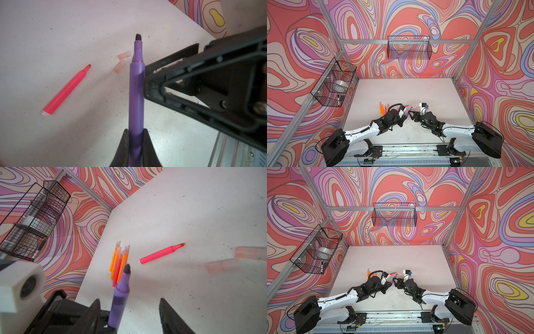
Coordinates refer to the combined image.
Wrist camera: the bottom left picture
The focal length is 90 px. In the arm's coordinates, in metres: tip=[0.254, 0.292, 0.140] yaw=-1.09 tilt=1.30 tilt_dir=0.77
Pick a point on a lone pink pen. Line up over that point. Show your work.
Lone pink pen: at (160, 253)
Where the gripper would land: (127, 303)
Error right in the image ≈ 0.004 m
Error up in the image ≈ 0.120 m
Image right, in the arm's axes = (cos(yaw), sin(yaw)) = (cos(-1.09), sin(-1.09)) = (0.462, -0.887)
Image up, in the arm's axes = (-sin(yaw), cos(yaw)) = (0.887, 0.462)
Move = error right · image right + error up · image up = 0.004 · (0.462, -0.887) + 0.120 · (0.887, 0.462) = (0.108, 0.052) m
Goal = tip + move = (0.254, 0.292) + (0.108, 0.052) = (0.362, 0.344) m
Length of the move = √(0.108² + 0.052²) = 0.120 m
Lined up before the move (within 0.02 m)? 0.120 ≥ 0.02, so no
